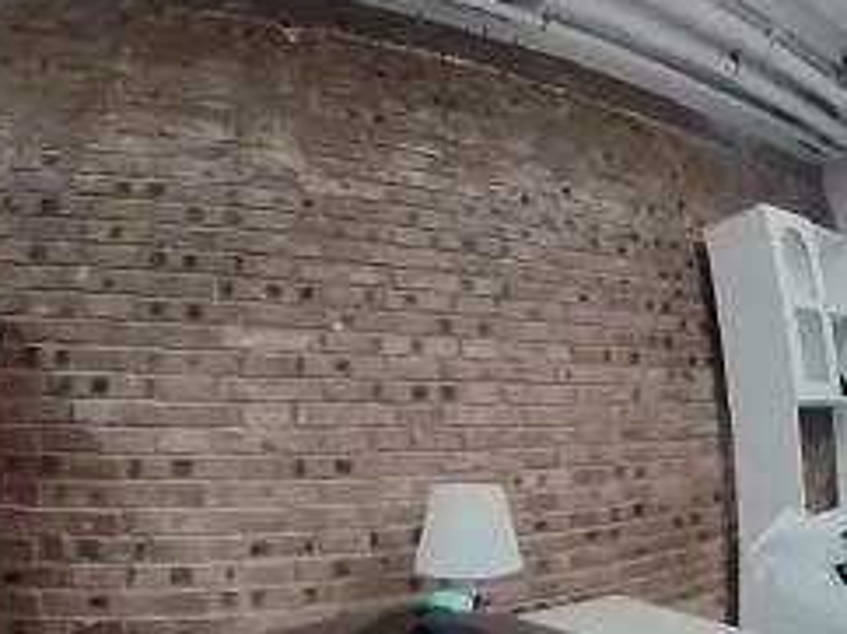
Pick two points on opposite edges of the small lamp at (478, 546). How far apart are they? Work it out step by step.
Actual span ≈ 17.8 cm
Endpoints: (421, 546), (516, 546)
Span in the image = 516 - 421 = 95 px
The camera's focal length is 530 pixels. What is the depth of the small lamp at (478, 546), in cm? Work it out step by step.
Depth = focal length × actual span / span in the image = 530 × 17.8 / 95 = 99.3 cm
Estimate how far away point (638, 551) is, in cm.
145.1
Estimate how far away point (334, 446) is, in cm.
118.5
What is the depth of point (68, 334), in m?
1.012
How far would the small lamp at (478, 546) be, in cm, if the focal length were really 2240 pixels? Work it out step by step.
Depth = focal length × actual span / span in the image = 2240 × 17.8 / 95 = 419.7 cm
